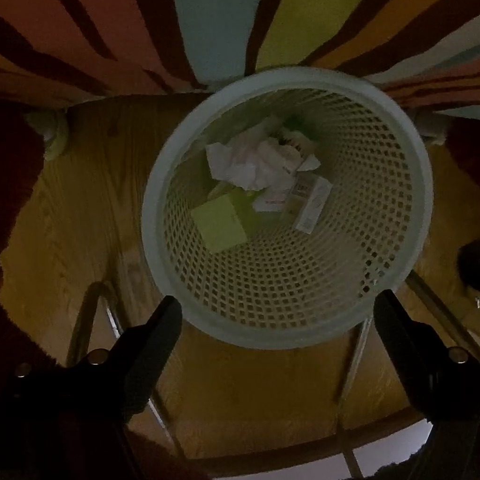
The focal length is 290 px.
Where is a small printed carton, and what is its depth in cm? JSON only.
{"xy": [312, 202], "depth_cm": 37.7}
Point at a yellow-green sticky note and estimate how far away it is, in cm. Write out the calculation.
Location: (218, 221)
Edges: (217, 197), (238, 243)
Apparent span = √((238 − 217)² + (243 − 197)²) = 51 px
True span ≈ 5.4 cm
Depth = focal length × true span ÷ apparent span = 290 × 5.4 ÷ 51 = 30.7 cm
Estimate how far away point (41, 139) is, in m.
0.194
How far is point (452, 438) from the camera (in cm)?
4.2
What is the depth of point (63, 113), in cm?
29.0
